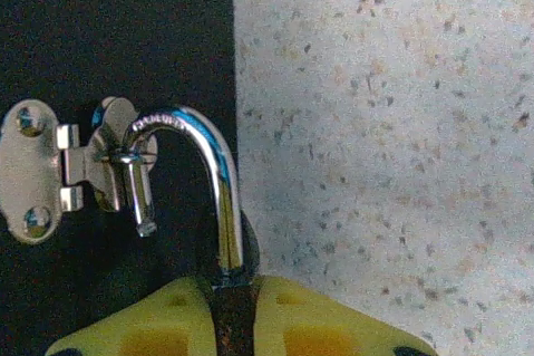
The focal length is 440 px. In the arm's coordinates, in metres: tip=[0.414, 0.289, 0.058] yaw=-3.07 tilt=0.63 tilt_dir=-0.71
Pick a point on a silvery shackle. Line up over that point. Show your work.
Silvery shackle: pixel (206, 135)
Going straight down, the gripper lands at: (302, 248)
Error right in the image ≈ 0.004 m
Error up in the image ≈ 0.036 m
Image right, in the arm's axes = (cos(yaw), sin(yaw)) = (cos(-3.07), sin(-3.07)) = (-0.997, -0.072)
Image up, in the arm's axes = (-sin(yaw), cos(yaw)) = (0.072, -0.997)
Move = error right · image right + error up · image up = 0.004 · (-0.997, -0.072) + 0.036 · (0.072, -0.997) = (-0.001, -0.036) m
New position = tip + move = (0.414, 0.289) + (-0.001, -0.036) = (0.413, 0.253) m
Length of the move = √((-0.001)² + (-0.036)²) = 0.036 m
Lined up already (within 0.02 m)? 0.036 ≥ 0.02, so no
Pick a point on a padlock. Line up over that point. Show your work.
Padlock: pixel (230, 236)
Going straight down, the gripper lands at: (302, 248)
Error right in the image ≈ 0.006 m, after correcting for the viewing angle (in raw pixels, the point is left of the landing spot)
Error up in the image ≈ 0.018 m
Image right, in the arm's axes = (cos(yaw), sin(yaw)) = (cos(-3.07), sin(-3.07)) = (-0.997, -0.072)
Image up, in the arm's axes = (-sin(yaw), cos(yaw)) = (0.072, -0.997)
Move = error right · image right + error up · image up = 0.006 · (-0.997, -0.072) + 0.018 · (0.072, -0.997) = (-0.005, -0.018) m
New position = tip + move = (0.414, 0.289) + (-0.005, -0.018) = (0.409, 0.271) m
Length of the move = √((-0.005)² + (-0.018)²) = 0.019 m
Lined up already (within 0.02 m)? 0.019 < 0.02, so yes
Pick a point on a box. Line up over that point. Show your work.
Box: pixel (95, 0)
Going straight down, the gripper lands at: (302, 248)
Error right in the image ≈ -0.019 m
Error up in the image ≈ 0.061 m
Image right, in the arm's axes = (cos(yaw), sin(yaw)) = (cos(-3.07), sin(-3.07)) = (-0.997, -0.072)
Image up, in the arm's axes = (-sin(yaw), cos(yaw)) = (0.072, -0.997)
Move = error right · image right + error up · image up = -0.019 · (-0.997, -0.072) + 0.061 · (0.072, -0.997) = (0.023, -0.059) m
New position = tip + move = (0.414, 0.289) + (0.023, -0.059) = (0.437, 0.230) m
Length of the move = √(0.023² + (-0.059)²) = 0.063 m
Lined up already (within 0.02 m)? 0.063 ≥ 0.02, so no
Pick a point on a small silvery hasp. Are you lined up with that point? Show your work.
Small silvery hasp: pixel (32, 169)
Going straight down, the gripper lands at: (302, 248)
Error right in the image ≈ -0.020 m
Error up in the image ≈ 0.030 m
Image right, in the arm's axes = (cos(yaw), sin(yaw)) = (cos(-3.07), sin(-3.07)) = (-0.997, -0.072)
Image up, in the arm's axes = (-sin(yaw), cos(yaw)) = (0.072, -0.997)
Move = error right · image right + error up · image up = -0.020 · (-0.997, -0.072) + 0.030 · (0.072, -0.997) = (0.022, -0.028) m
New position = tip + move = (0.414, 0.289) + (0.022, -0.028) = (0.436, 0.261) m
Length of the move = √(0.022² + (-0.028)²) = 0.036 m
Lined up (within 0.02 m)? 0.036 ≥ 0.02, so no
